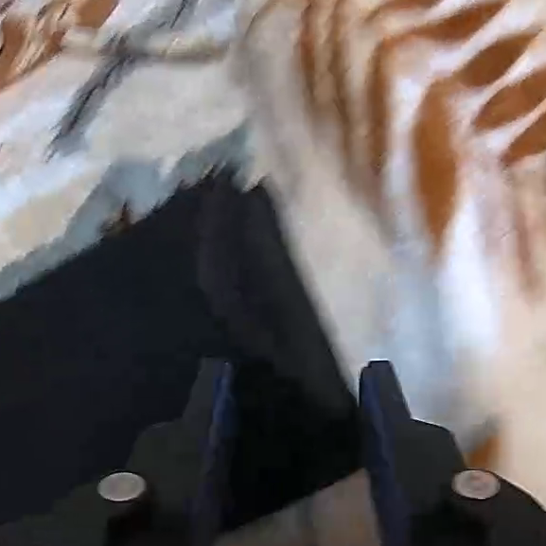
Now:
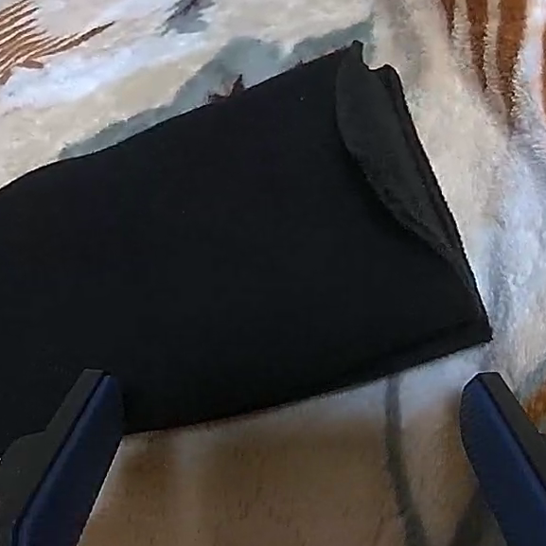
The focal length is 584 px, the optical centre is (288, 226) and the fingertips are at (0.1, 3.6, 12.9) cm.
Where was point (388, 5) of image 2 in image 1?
[261, 110]
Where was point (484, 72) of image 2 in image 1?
[357, 182]
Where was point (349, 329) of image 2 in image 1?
[254, 470]
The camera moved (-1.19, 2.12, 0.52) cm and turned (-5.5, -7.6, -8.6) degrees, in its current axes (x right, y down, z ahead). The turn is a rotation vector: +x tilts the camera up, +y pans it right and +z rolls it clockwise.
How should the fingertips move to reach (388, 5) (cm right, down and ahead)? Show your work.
Same point in image 1: (261, 110)
Lens distortion: too large to triangulate
Depth by eye ≈ 21.9 cm
Right of the camera ≈ 4.0 cm
Down from the camera ≈ -8.8 cm
Offset = (right, down, depth) - fingertips = (4.0, -8.8, 21.9) - (0.1, 3.6, 12.9) = (3.9, -12.4, 9.0) cm
Between the fingers? no
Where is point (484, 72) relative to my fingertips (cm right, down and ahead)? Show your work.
Same point in image 1: (357, 182)
Lens distortion: too large to triangulate
Depth by eye ≈ 16.7 cm
Right of the camera ≈ 6.0 cm
Down from the camera ≈ -4.7 cm
Offset = (right, down, depth) - fingertips = (6.0, -4.7, 16.7) - (0.1, 3.6, 12.9) = (5.9, -8.3, 3.8) cm
Between the fingers? no
